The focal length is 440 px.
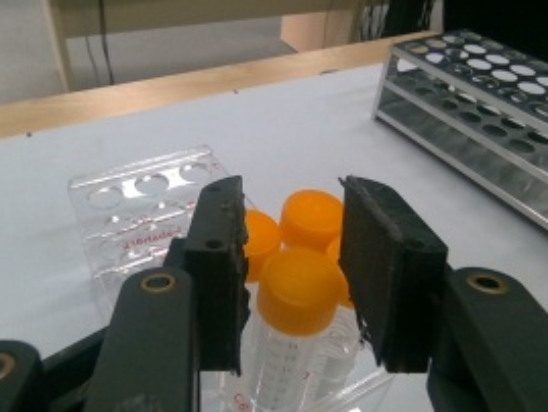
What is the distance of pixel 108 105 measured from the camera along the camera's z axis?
44.8 cm

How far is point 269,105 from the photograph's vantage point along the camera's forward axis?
1.429ft

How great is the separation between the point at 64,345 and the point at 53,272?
0.053 meters

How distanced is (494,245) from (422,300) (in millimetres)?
267

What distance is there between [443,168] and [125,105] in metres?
0.312

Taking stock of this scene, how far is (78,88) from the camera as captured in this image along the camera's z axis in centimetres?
160.7

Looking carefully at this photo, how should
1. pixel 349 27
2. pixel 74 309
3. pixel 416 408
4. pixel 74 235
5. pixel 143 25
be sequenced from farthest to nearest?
pixel 349 27
pixel 143 25
pixel 74 235
pixel 74 309
pixel 416 408

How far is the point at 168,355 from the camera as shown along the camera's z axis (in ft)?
0.176

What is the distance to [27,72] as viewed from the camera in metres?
1.914

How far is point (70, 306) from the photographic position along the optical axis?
24.3 cm

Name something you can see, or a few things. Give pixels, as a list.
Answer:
- clear rack [125, 202]

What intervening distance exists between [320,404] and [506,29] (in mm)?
1420

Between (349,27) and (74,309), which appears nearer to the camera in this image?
(74,309)

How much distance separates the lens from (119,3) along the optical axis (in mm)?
1383

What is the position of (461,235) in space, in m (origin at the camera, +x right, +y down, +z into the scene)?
(0.131, 0.021, 0.318)

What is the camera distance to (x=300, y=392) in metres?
0.134

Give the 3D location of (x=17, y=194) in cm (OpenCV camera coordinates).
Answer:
(-18.5, -0.8, 30.7)

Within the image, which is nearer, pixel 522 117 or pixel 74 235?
pixel 74 235
